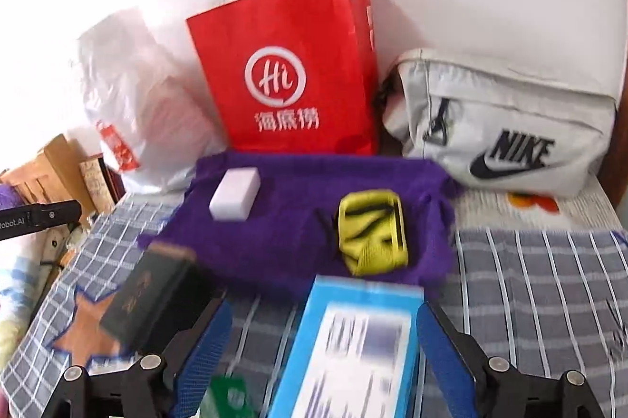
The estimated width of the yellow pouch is 7 cm.
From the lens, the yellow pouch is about 32 cm away.
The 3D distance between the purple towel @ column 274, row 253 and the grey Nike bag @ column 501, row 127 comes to 31 cm.
